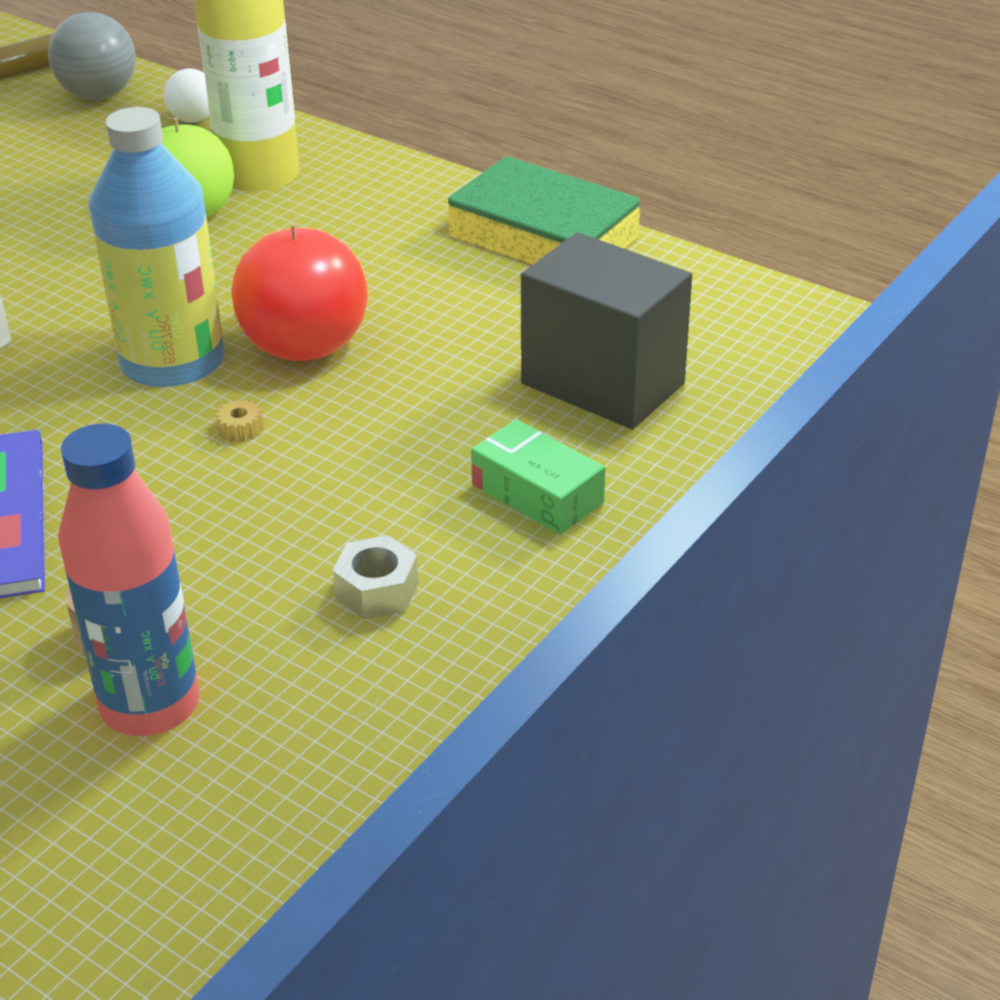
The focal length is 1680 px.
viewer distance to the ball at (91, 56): 128.5 centimeters
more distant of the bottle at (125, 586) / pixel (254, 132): Pixel (254, 132)
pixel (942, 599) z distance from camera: 116.8 centimeters
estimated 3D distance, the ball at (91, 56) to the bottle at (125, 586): 67.4 centimeters
